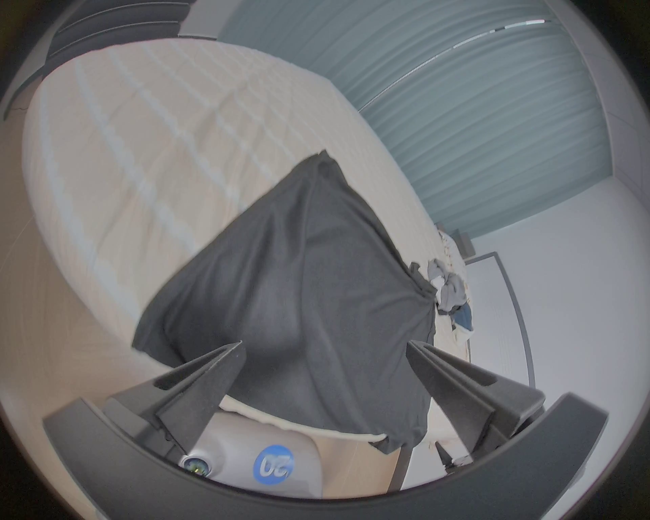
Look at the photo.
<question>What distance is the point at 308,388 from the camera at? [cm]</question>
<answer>16.0 cm</answer>
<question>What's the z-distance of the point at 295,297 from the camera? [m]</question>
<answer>0.185 m</answer>
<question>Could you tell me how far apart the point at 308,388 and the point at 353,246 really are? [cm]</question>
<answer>22.0 cm</answer>
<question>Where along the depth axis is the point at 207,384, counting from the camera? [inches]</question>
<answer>2.1 in</answer>
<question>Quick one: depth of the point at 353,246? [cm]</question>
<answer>29.6 cm</answer>
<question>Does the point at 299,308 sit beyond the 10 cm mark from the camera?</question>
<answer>yep</answer>
